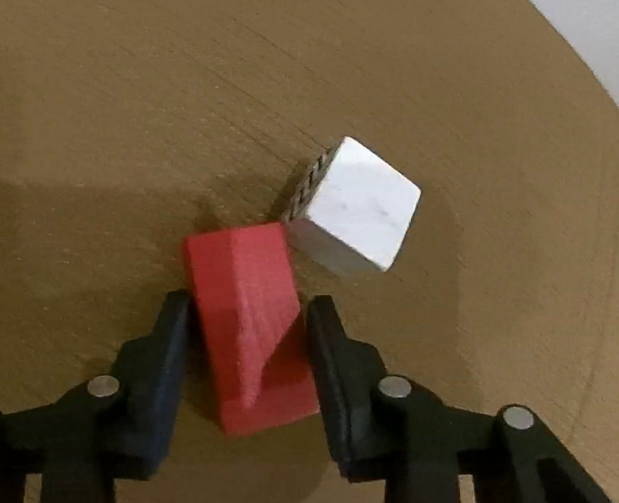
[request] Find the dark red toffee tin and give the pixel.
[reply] I'd need a view that shows the dark red toffee tin, and this one doesn't.
[request] Which is the more faraway one, the point at (515,284) or the red block?
[reply] The point at (515,284).
[request] Is the point at (6,433) or is the brown table at (116,7) the farther one from the camera?
[reply] I think the brown table at (116,7).
[request] Can you see whether the point at (457,245) or the point at (341,337) is farther from the camera?
[reply] the point at (457,245)
[request] Where in the image do you see the white cube, and how far from the camera (in cm)?
[reply] (360,207), 12 centimetres
